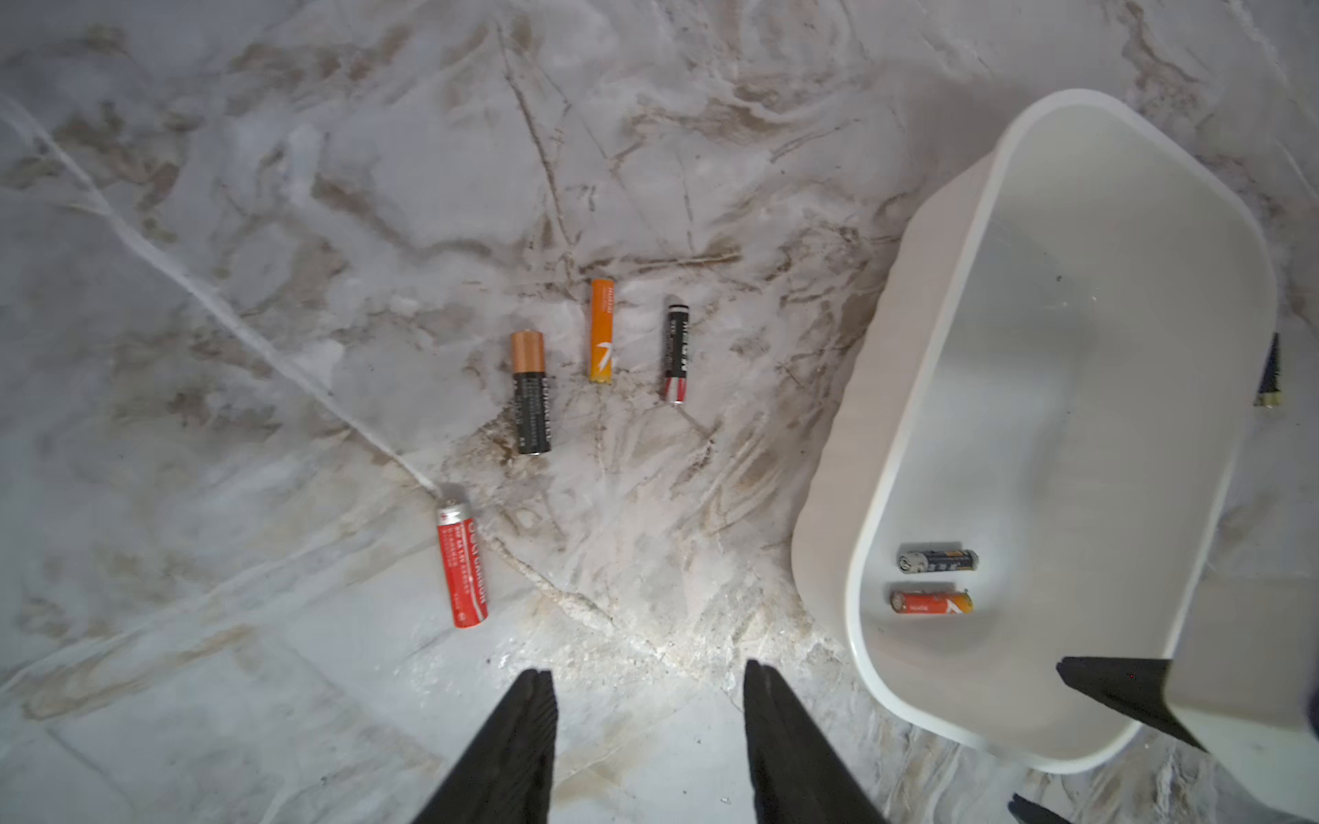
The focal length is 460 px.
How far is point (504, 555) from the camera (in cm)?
20.4
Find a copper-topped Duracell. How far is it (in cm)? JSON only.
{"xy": [529, 341], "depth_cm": 19.4}
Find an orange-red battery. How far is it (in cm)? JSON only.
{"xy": [909, 602], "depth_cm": 23.9}
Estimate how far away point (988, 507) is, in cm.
25.2
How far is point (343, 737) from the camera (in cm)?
19.2
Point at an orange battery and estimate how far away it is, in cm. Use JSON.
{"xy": [602, 287], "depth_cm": 20.2}
